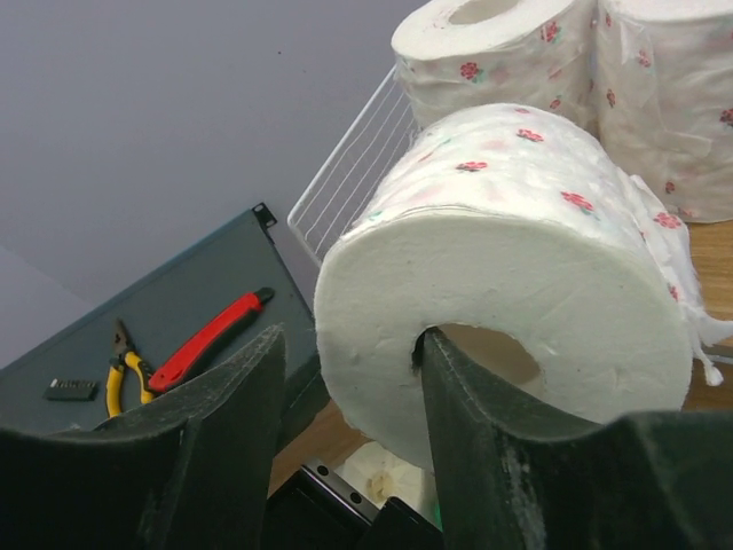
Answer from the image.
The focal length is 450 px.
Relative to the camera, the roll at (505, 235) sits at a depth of 105 millimetres.
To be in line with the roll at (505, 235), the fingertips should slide 38 millimetres to the right.
